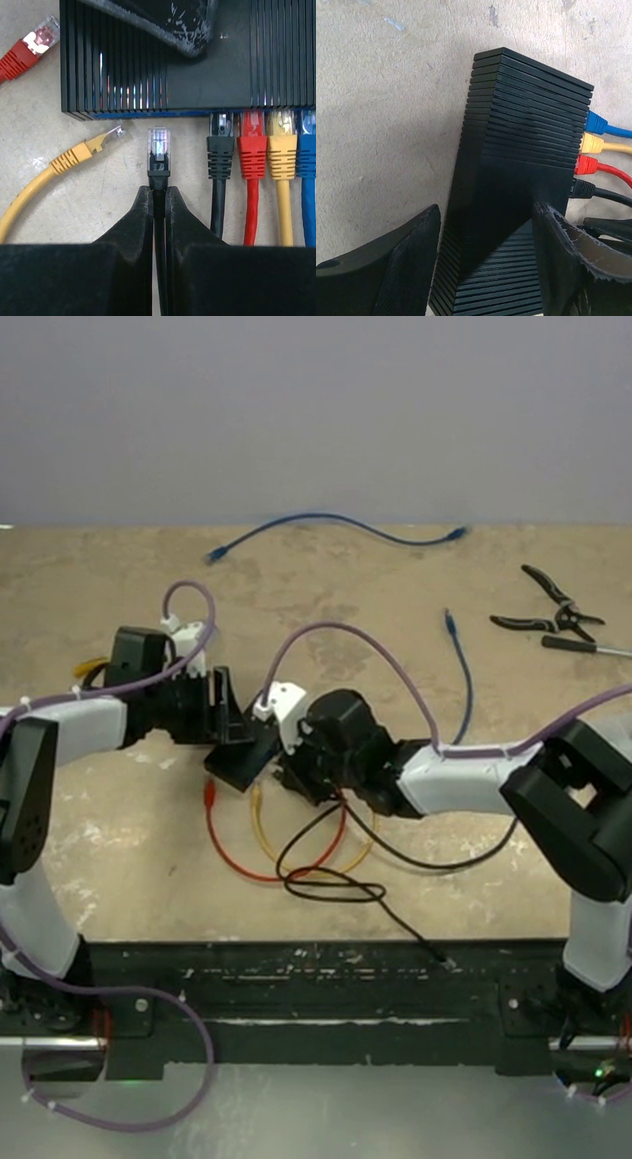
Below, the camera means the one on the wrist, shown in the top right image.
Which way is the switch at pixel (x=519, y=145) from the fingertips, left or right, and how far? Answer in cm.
I'd say 1.4 cm right.

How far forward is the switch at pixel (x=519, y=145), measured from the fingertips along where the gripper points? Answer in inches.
0.7 in ahead.

